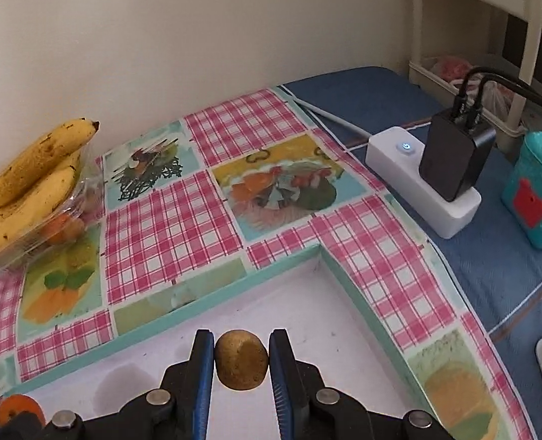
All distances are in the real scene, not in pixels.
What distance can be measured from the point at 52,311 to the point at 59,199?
0.370ft

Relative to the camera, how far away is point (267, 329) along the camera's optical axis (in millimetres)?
201

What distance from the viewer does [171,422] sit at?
0.204 feet

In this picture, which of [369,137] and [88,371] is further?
[369,137]

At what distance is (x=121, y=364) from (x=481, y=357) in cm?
27.0

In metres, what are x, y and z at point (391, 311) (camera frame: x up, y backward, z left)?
(-0.063, -0.203, -0.088)

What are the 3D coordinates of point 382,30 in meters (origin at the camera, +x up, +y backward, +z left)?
(0.313, -0.412, -0.188)

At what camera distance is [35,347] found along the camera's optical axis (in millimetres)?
205

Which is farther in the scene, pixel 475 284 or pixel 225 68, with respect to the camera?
pixel 225 68

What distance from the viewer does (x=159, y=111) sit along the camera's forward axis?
38.1 cm

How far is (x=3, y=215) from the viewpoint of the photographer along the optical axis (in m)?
0.249

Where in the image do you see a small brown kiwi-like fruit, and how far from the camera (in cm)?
[242, 359], 10.5 cm

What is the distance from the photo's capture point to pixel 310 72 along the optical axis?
16.87 inches

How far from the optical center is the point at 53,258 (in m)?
0.274

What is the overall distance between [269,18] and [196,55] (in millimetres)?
110

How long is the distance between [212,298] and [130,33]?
328 millimetres

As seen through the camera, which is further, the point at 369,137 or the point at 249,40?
the point at 249,40

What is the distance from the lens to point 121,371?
0.625 ft
